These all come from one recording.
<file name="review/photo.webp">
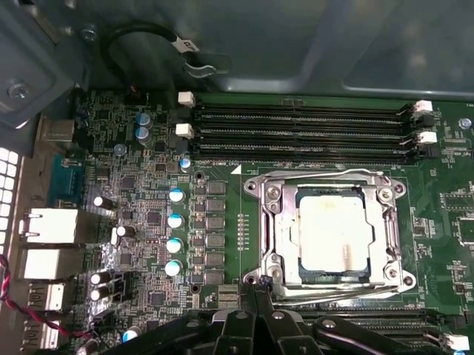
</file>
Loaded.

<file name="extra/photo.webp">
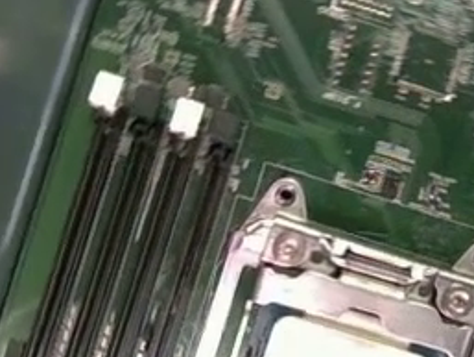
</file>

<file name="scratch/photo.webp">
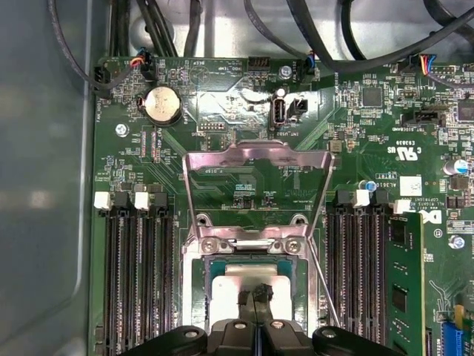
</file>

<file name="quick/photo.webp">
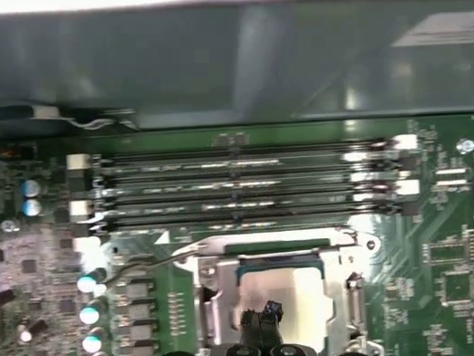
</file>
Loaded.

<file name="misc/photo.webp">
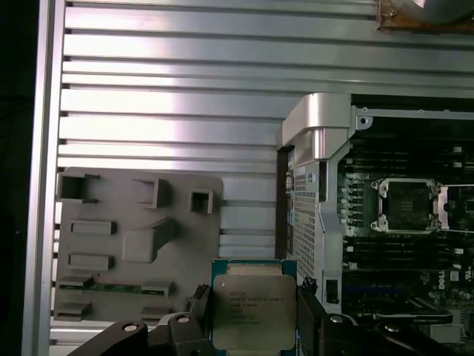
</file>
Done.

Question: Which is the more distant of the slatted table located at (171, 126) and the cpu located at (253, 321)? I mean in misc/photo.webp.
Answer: The slatted table.

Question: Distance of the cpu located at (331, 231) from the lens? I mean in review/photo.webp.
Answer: 172 millimeters.

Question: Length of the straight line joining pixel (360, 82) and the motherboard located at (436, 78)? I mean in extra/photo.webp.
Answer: 21 millimeters.

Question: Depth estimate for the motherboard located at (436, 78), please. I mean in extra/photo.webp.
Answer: 194 millimeters.

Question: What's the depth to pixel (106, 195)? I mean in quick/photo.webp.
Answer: 169 millimeters.

